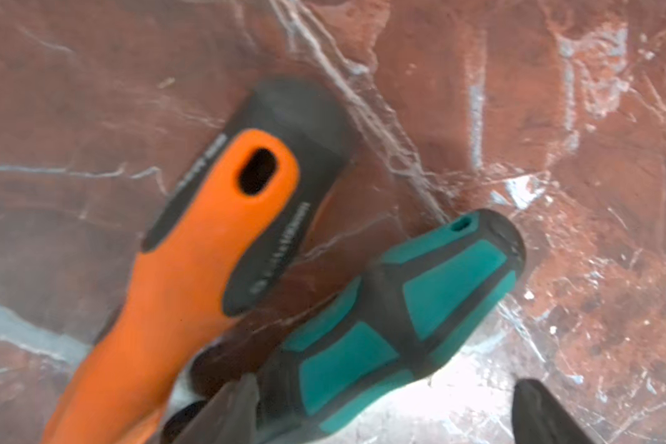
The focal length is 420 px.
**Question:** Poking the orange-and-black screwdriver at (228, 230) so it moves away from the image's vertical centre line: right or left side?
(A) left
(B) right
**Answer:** B

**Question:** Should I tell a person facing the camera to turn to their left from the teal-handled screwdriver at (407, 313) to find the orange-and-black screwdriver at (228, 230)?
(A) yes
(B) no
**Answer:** B

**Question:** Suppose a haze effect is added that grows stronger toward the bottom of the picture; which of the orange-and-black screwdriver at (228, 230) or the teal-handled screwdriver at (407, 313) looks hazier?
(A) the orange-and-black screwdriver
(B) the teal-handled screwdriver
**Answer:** B

